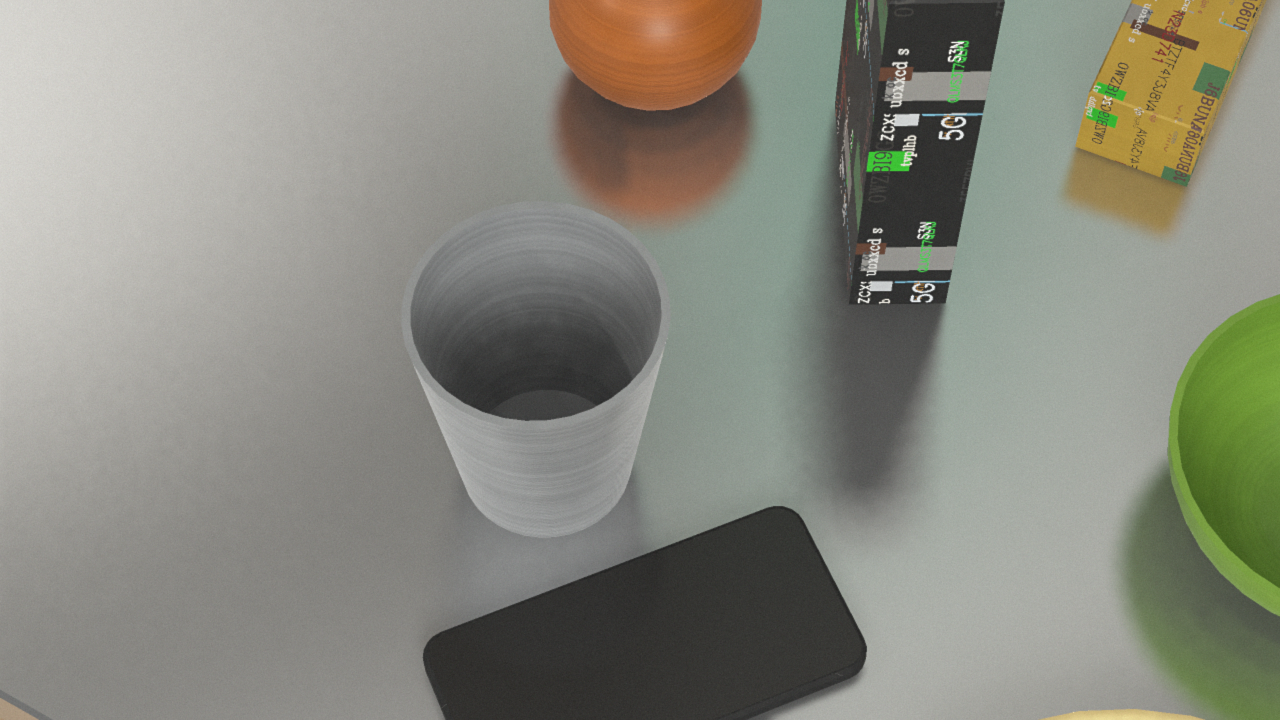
Operator: Tell me the distance between the camera and the surface at (313,281).
(A) 46.6 cm
(B) 94.6 cm
Robot: (B)
Operator: Which lies at a shorter distance from the camera: the surface at (620,666) or the surface at (990,128)?
(A) the surface at (620,666)
(B) the surface at (990,128)
Robot: (A)
Operator: Need depth of the phone @ (661,635) from the camera.
(A) 24.5 cm
(B) 45.9 cm
(C) 86.0 cm
Robot: (C)
Operator: What's the distance from my viewpoint to the cup @ (536,354)?
(A) 45.6 cm
(B) 90.0 cm
(C) 177.4 cm
(D) 23.1 cm
Robot: (B)
Operator: I'd like to know the distance between the phone @ (661,635) and the cup @ (536,354).
(A) 6.8 cm
(B) 11.6 cm
(C) 19.6 cm
Robot: (B)
Operator: What's the depth of the surface at (161,242) in this frame?
(A) 13.4 cm
(B) 25.7 cm
(C) 49.6 cm
(D) 95.5 cm
Robot: (D)
